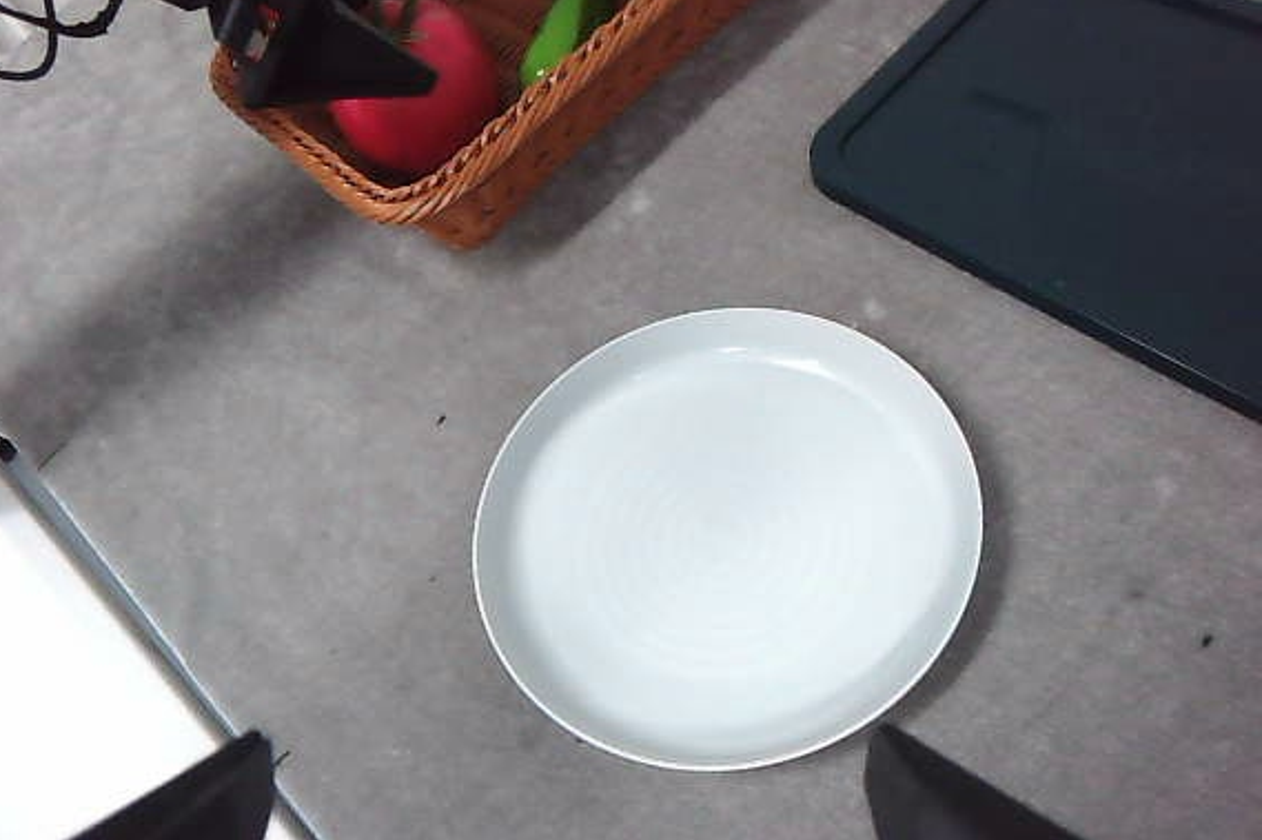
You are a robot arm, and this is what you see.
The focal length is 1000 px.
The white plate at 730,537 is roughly 18.6cm across.
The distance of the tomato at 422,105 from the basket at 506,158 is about 5.7cm.
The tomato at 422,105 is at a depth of 45.0cm.
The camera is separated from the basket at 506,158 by 42.5cm.
